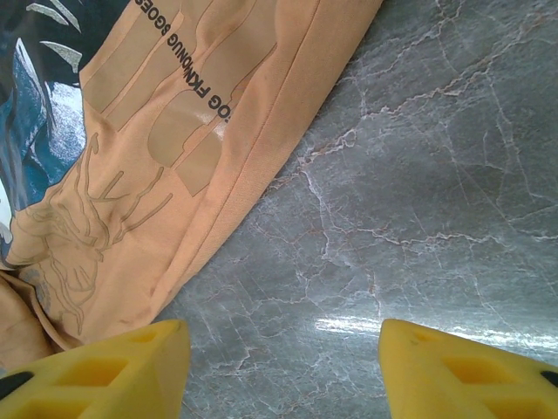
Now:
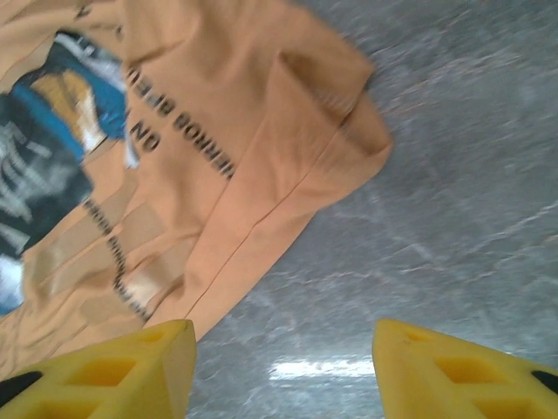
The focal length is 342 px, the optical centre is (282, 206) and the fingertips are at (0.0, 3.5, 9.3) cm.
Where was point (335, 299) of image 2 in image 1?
[434, 266]
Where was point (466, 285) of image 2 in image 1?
out of view
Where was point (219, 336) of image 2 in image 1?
[288, 294]
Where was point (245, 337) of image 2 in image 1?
[317, 298]
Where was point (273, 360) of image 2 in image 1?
[349, 326]
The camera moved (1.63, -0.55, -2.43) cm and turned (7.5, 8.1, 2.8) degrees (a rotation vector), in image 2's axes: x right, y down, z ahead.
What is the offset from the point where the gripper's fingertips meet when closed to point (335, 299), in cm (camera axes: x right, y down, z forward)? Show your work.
In image 1: (434, 266)
Lens distortion: small
Without the rotation = (434, 266) rotated by (-7.5, -8.1, -2.8) degrees = (386, 303)
Shift in x = 386 - 335 = 51 px
Pixels from centre = 386 - 282 = 104 px
Depth = (focal length · move right - pixels from centre · move ahead) / shift = (342 · 1.63 - 104 · (-2.43)) / 51 = (557.46 - (-252.72)) / 51 = 810.18 / 51 = 15.9 cm
Right of the camera = (x - centre x) · depth / focal length = (335 - 282) · 15.9 / 342 = 2.5 cm
Down from the camera = (y - centre y) · depth / focal length = (299 - 206) · 15.9 / 342 = 4.3 cm
From the fingertips = (right, down, depth) - fingertips = (2.5, 4.3, 15.9) - (0.0, 3.5, 9.3) = (2.5, 0.8, 6.6) cm
Between the fingers? no
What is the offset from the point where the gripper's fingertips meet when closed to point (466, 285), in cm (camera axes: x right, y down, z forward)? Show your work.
In image 1: out of view, so can't triangulate
Depth ≈ 13.4 cm
Right of the camera = (x - centre x) · depth / focal length = (466 - 282) · 13.4 / 342 = 7.2 cm
Down from the camera = (y - centre y) · depth / focal length = (285 - 206) · 13.4 / 342 = 3.1 cm
From the fingertips = (right, down, depth) - fingertips = (7.2, 3.1, 13.4) - (0.0, 3.5, 9.3) = (7.2, -0.4, 4.1) cm
Between the fingers? no
